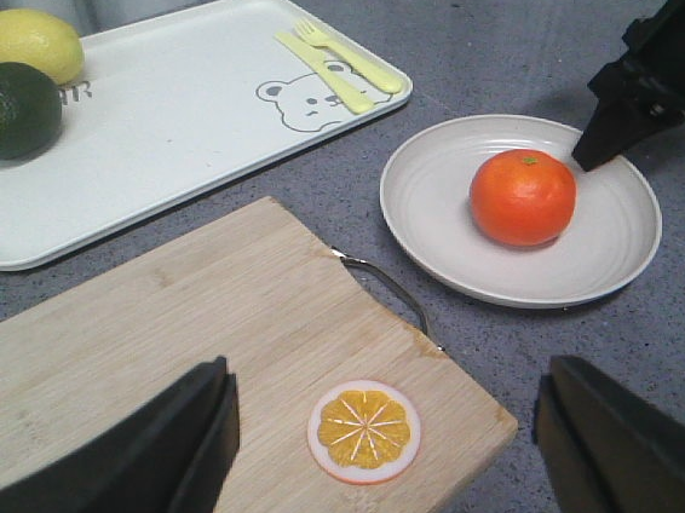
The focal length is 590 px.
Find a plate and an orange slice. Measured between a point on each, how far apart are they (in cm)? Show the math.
Plate: pixel (609, 242), depth: about 43.3 cm
Orange slice: pixel (364, 422), depth: about 31.1 cm
Difference in the image plane: about 19.8 cm
Depth difference = 43.3 - 31.1 = 12.2 cm
Straight-line distance = sqrt(difference in the image plane^2 + depth difference^2) = sqrt(19.8^2 + 12.2^2) = 23.3 cm
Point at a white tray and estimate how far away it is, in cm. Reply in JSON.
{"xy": [189, 99], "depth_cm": 53.9}
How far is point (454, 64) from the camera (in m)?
0.615
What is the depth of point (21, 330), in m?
0.345
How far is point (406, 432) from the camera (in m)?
0.308
